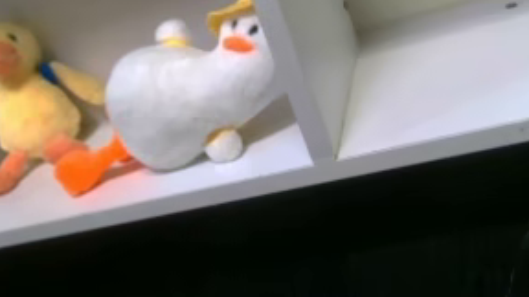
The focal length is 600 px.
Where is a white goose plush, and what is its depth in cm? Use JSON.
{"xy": [186, 92], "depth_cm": 34.4}
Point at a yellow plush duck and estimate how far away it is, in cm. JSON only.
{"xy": [30, 109], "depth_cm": 46.0}
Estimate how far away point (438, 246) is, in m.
0.366
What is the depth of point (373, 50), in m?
0.439
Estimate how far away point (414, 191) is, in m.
0.425
